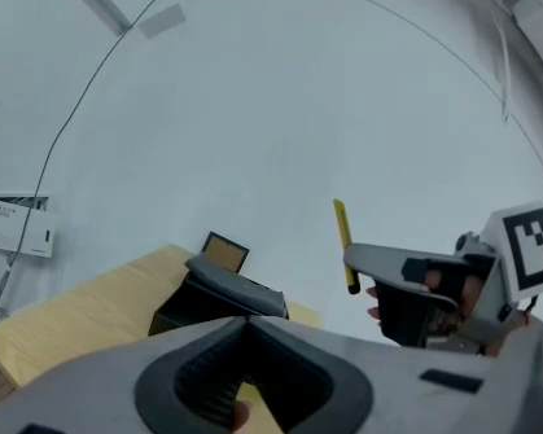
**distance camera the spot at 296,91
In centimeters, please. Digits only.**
63.6

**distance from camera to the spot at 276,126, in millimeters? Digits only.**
643

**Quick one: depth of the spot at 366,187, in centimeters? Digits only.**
67.3

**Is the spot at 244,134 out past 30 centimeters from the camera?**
yes

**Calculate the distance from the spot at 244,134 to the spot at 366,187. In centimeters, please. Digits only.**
46.4

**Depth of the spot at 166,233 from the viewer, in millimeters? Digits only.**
646

